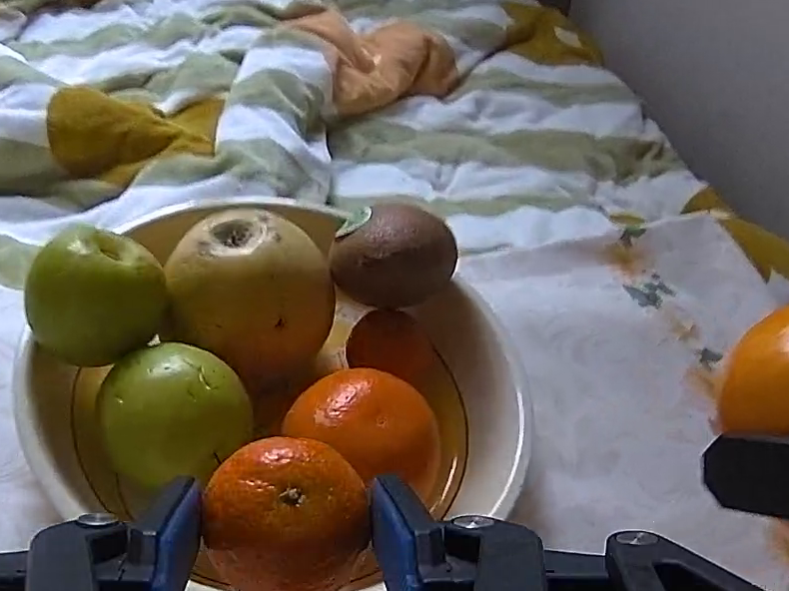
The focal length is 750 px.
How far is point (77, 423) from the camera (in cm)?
25.6
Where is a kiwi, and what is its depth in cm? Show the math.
Position in the image: (393, 255)
Opposite edges: (353, 298), (440, 218)
Apparent size = √((440 - 353)² + (298 - 218)²) = 118 px
Real size ≈ 4.7 cm
Distance = focal length · real size / apparent size = 750 · 4.7 / 118 = 29.9 cm
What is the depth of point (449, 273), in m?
0.292
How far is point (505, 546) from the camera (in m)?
0.097
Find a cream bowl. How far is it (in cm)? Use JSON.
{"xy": [494, 364], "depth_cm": 29.0}
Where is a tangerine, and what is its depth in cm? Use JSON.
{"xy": [287, 506], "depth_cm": 13.2}
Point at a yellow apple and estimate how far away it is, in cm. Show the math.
Position in the image: (251, 290)
Opposite edges: (177, 242), (324, 341)
Apparent size = √((324 - 177)² + (341 - 242)²) = 177 px
Real size ≈ 6.4 cm
Distance = focal length · real size / apparent size = 750 · 6.4 / 177 = 27.1 cm
